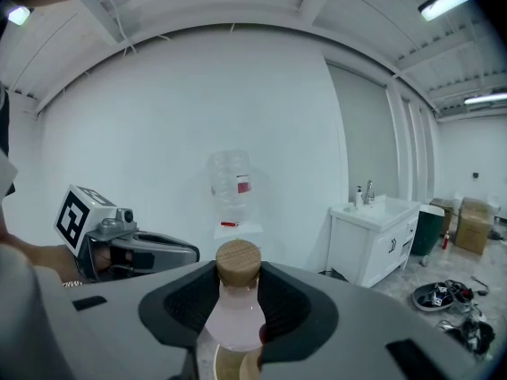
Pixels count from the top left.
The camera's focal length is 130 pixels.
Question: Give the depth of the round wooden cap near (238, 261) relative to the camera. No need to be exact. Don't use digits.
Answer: four inches

